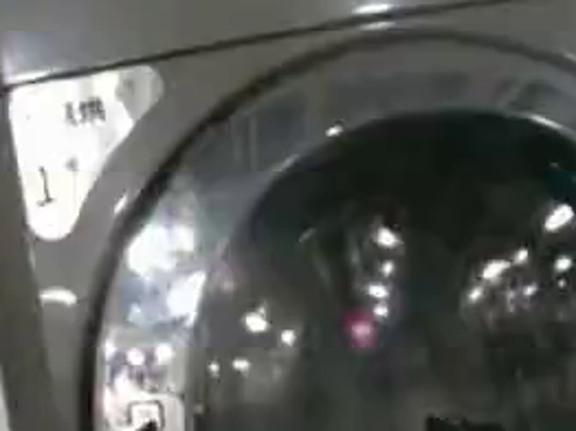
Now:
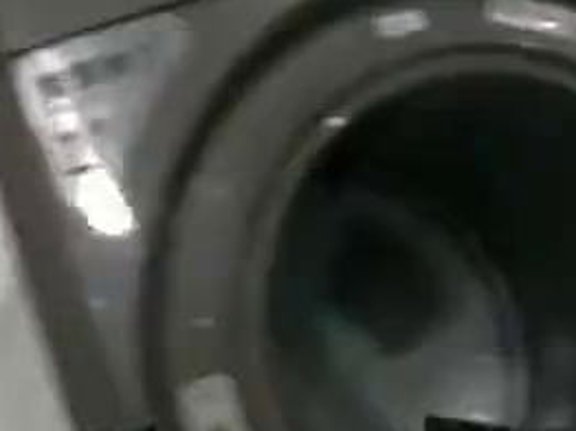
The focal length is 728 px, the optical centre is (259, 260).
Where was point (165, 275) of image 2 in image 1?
[110, 306]
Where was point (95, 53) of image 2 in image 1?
[76, 96]
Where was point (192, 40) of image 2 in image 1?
[165, 93]
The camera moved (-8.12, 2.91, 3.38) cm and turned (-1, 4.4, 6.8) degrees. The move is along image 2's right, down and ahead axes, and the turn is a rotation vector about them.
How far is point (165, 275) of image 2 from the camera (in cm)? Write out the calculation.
Same point in image 1: (110, 306)
Lens distortion: small
With the camera's turn undone = (110, 306) rotated by (1, -4.4, -6.8) degrees = (57, 315)
Parallax in x = 57 - 165 = -108 px
Pixels from centre = 57 - 259 = -202 px
Depth = (focal length × move right - pixels from centre × move ahead) / parallax = (728 × (-8.12) - (-202) × 3.38) / (-108) = (-5911.36 - (-682.76)) / (-108) = -5228.6 / (-108) = 48.4 cm
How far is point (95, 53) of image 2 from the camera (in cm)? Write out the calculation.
Same point in image 1: (76, 96)
Lens distortion: small
With the camera's turn undone = (76, 96) rotated by (1, -4.4, -6.8) degrees = (-5, 105)
Parallax in x = -5 - 95 = -100 px
Pixels from centre = -5 - 259 = -264 px
Depth = (focal length × move right - pixels from centre × move ahead) / parallax = (728 × (-8.12) - (-264) × 3.38) / (-100) = (-5911.36 - (-892.32)) / (-100) = -5019.04 / (-100) = 50.2 cm
